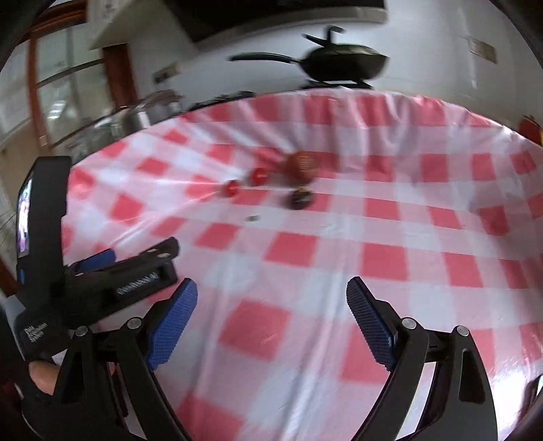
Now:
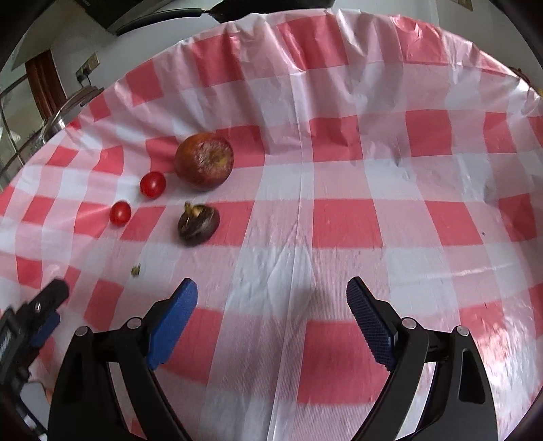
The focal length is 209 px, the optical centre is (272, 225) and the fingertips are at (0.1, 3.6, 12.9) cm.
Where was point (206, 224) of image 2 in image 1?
[307, 198]
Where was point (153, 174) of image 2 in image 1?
[261, 169]
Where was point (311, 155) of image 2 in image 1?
[363, 176]
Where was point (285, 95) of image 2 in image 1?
[355, 139]
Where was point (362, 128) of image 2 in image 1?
[394, 163]
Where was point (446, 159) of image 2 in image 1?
[444, 184]
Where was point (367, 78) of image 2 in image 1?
[400, 134]
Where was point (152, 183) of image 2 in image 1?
[259, 174]
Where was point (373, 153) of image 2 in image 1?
[399, 179]
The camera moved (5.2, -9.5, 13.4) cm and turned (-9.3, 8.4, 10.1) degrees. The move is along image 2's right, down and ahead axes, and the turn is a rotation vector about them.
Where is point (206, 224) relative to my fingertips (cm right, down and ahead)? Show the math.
In image 1: (307, 198)
Lens distortion: small
With the camera's turn undone = (307, 198) rotated by (9.3, -8.4, -10.1) degrees = (268, 160)
Shift in y = 160 - 224 = -64 px
Pixels from centre = 160 - 225 = -65 px
Depth = (focal length × move down - pixels from centre × move ahead) / shift = (209 × (-9.5) - (-65) × 13.4) / (-64) = (-1985.5 - (-871)) / (-64) = -1114.5 / (-64) = 17.4 cm
Right of the camera ≈ -5.7 cm
Down from the camera ≈ -0.1 cm
Offset = (right, down, depth) - fingertips = (-5.7, -0.1, 17.4) - (0.1, 3.6, 12.9) = (-5.8, -3.7, 4.5) cm
Would closing now pinch that exact spot? no
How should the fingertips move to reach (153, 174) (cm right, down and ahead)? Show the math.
In image 1: (261, 169)
Lens distortion: too large to triangulate
Estimated depth ≈ 23.1 cm
Right of the camera ≈ -15.3 cm
Down from the camera ≈ -6.6 cm
Offset = (right, down, depth) - fingertips = (-15.3, -6.6, 23.1) - (0.1, 3.6, 12.9) = (-15.4, -10.2, 10.2) cm
Would closing now pinch that exact spot? no
